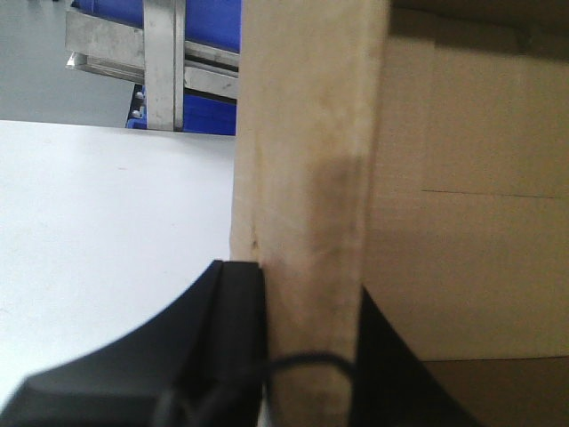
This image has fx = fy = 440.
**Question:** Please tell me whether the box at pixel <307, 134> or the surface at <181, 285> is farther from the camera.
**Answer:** surface at <181, 285>

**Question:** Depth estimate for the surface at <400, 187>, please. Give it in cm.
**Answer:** 34.7

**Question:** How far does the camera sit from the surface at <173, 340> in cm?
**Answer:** 7.4

